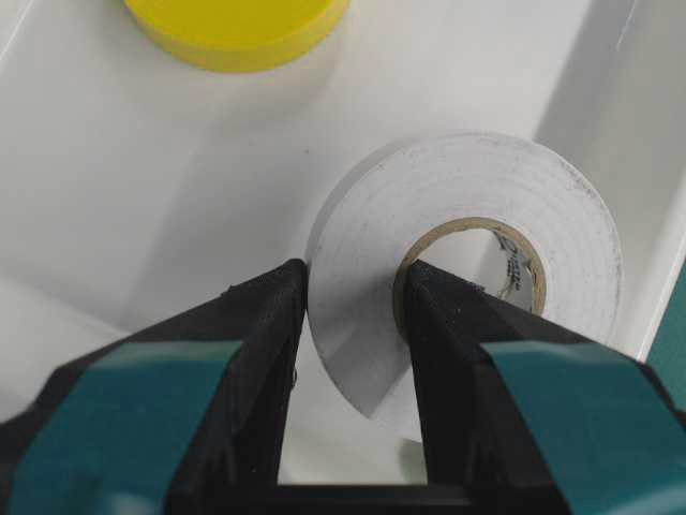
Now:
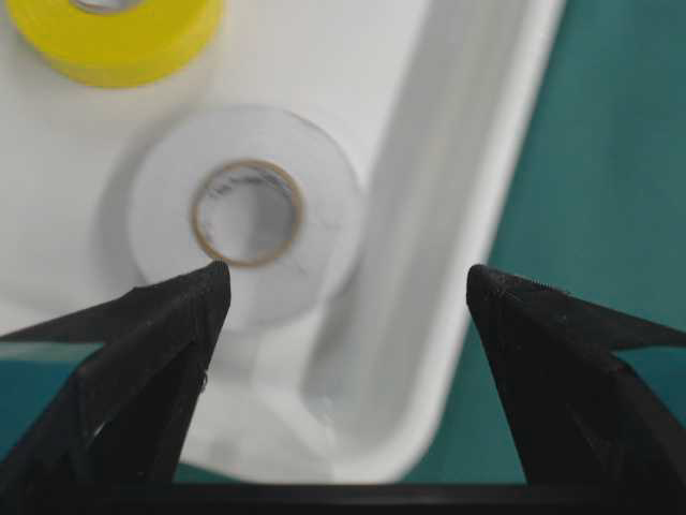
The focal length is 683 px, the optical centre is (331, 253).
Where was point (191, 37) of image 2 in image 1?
[317, 26]
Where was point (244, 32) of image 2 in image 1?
[372, 23]
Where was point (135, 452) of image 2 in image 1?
on the gripper
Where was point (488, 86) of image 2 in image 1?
[664, 135]
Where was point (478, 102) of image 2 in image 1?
[647, 151]
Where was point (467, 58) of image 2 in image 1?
[630, 89]
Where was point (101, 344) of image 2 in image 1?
on the gripper
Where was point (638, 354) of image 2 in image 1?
on the gripper
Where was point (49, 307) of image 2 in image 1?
[119, 323]
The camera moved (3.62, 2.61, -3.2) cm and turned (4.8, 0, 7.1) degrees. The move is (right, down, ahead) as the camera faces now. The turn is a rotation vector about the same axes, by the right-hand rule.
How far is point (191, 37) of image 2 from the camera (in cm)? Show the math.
Same point in image 1: (317, 26)
Lens distortion: small
Corrected for the turn = (317, 26) rotated by (-4.8, 0, -7.1) degrees = (294, 91)
Parallax in x = 294 - 191 = 103 px
Pixels from centre = 294 - 331 = -37 px
Depth = (focal length * move right - pixels from centre * move ahead) / parallax = (683 * 3.62 - (-37) * (-3.2)) / 103 = (2472.46 - 118.4) / 103 = 2354.06 / 103 = 22.9 cm
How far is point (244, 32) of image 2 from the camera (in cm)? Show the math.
Same point in image 1: (372, 23)
Lens distortion: small
Corrected for the turn = (372, 23) rotated by (-4.8, 0, -7.1) degrees = (346, 82)
Parallax in x = 346 - 244 = 102 px
Pixels from centre = 346 - 331 = 15 px
Depth = (focal length * move right - pixels from centre * move ahead) / parallax = (683 * 3.62 - 15 * (-3.2)) / 102 = (2472.46 - (-48)) / 102 = 2520.46 / 102 = 24.7 cm
